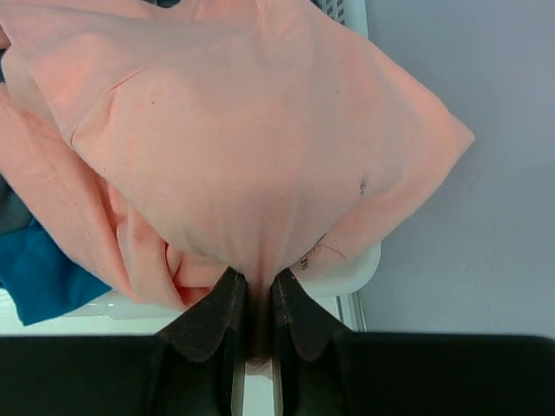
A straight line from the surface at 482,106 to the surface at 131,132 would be 24.5 cm long.
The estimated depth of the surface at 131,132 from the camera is 14.9 cm.
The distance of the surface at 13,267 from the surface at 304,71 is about 18.0 cm.
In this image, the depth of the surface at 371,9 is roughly 37.9 cm.
